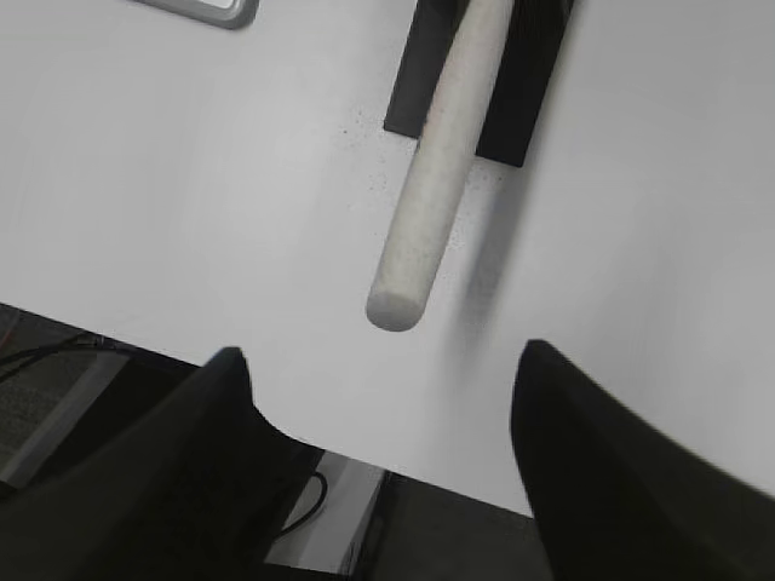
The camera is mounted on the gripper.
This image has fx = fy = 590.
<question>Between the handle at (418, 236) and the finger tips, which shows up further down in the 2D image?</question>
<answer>the finger tips</answer>
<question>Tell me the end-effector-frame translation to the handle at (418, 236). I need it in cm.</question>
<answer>1.2 cm to the right, 0.7 cm up and 6.8 cm forward</answer>
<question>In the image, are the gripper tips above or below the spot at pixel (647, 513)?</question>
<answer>above</answer>
